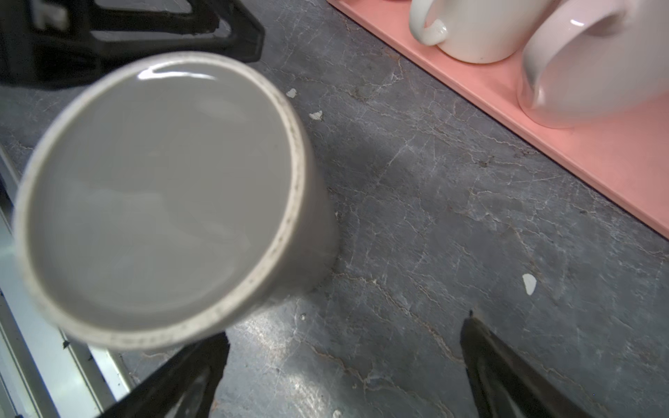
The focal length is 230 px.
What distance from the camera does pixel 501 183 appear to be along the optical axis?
0.573ft

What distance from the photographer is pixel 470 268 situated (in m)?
0.161

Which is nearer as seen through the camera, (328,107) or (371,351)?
(371,351)

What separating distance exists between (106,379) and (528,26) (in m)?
0.356

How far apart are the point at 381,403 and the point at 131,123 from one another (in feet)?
0.580

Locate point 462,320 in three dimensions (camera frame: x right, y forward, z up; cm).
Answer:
(7.7, 15.3, -7.3)

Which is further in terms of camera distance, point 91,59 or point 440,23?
point 440,23

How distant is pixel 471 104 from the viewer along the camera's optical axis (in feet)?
0.630

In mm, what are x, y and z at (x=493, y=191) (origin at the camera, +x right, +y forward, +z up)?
(110, 174, 6)

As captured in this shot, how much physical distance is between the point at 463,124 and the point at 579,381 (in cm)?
17.3

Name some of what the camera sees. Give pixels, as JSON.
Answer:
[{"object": "unglazed foot ring", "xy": [289, 202]}]

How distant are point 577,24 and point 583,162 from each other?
116 mm

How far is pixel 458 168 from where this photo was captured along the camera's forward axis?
0.179 metres

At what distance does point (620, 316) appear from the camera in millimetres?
151

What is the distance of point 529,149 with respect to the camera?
0.593 ft

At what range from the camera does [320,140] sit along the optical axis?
0.616 ft

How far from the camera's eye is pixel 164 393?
0.064m
